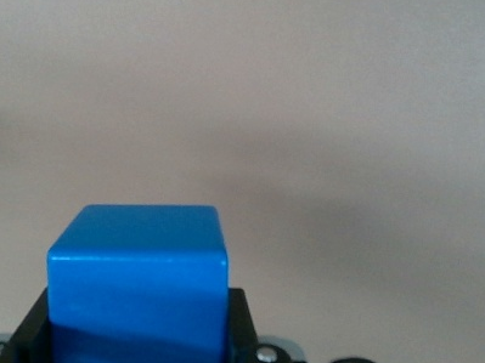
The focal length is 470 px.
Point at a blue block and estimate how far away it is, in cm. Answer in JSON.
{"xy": [139, 273], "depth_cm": 13.0}
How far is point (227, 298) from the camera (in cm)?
13.2
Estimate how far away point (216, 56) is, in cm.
41.8
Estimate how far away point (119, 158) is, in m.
0.444
